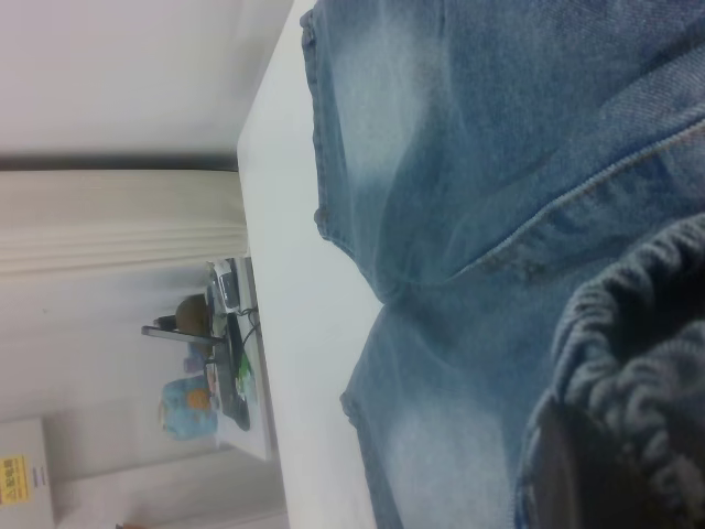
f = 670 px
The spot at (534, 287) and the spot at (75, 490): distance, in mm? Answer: around 2906 mm
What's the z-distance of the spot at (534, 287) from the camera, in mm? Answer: around 262 mm
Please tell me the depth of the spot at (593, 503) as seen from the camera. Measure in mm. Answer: around 90 mm
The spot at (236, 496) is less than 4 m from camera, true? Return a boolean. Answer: true
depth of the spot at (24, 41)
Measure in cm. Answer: around 69.0 cm
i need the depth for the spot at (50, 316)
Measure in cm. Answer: around 265.0 cm
